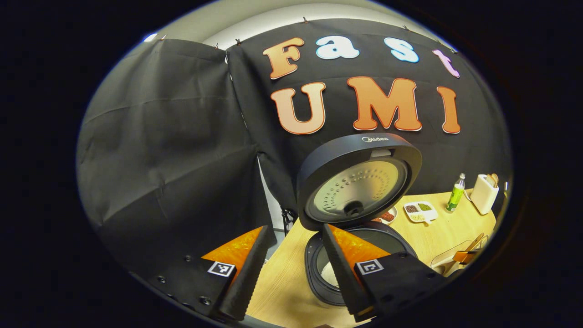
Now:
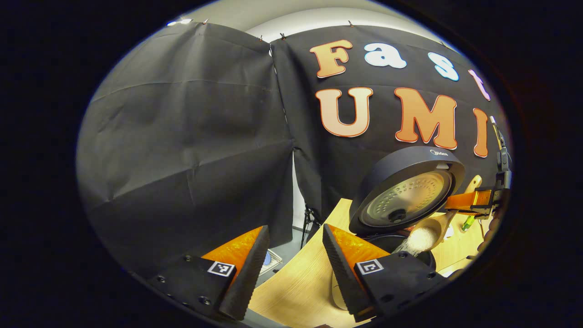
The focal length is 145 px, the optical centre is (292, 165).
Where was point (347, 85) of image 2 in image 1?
[300, 82]
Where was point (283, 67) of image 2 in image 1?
[238, 73]
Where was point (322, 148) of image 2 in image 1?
[286, 149]
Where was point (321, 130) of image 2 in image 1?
[281, 131]
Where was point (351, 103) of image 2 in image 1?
[305, 100]
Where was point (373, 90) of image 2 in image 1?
[325, 84]
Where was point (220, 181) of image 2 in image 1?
[189, 196]
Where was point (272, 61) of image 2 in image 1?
[227, 69]
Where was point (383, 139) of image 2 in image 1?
[342, 131]
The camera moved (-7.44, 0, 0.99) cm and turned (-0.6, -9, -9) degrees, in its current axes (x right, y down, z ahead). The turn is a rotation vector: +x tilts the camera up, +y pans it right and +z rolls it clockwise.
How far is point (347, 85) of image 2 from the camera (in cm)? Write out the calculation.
Match in image 1: (300, 82)
Lens distortion: too large to triangulate
Estimated depth ≈ 63.4 cm
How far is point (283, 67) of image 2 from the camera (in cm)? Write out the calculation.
Match in image 1: (238, 73)
Lens distortion: too large to triangulate
Estimated depth ≈ 82.7 cm
